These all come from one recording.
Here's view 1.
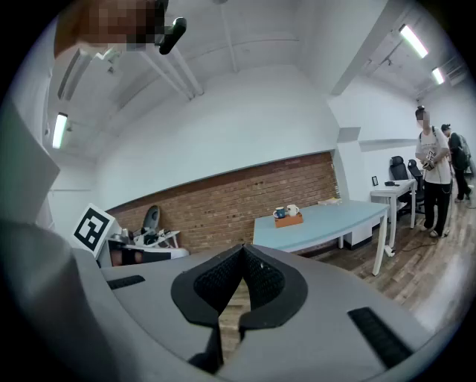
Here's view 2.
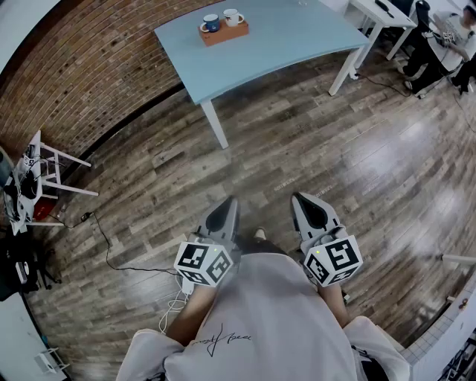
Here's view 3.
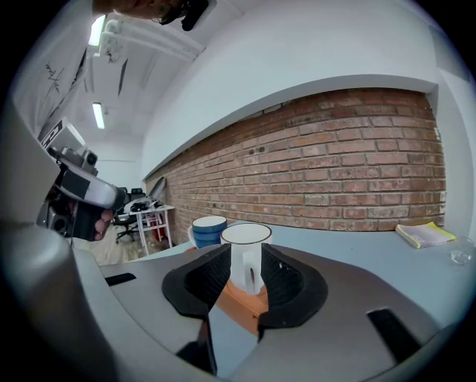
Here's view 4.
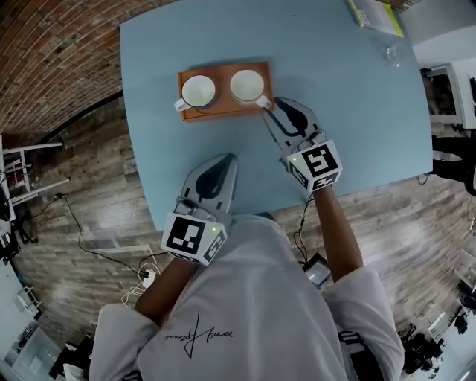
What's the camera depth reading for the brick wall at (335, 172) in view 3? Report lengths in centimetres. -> 41 cm
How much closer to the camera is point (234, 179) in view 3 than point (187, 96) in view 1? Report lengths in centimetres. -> 60 cm
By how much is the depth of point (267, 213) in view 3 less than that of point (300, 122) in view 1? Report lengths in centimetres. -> 58 cm
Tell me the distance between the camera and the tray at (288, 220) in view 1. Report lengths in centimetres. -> 91 cm
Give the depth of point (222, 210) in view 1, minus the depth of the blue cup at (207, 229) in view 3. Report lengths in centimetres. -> 129 cm
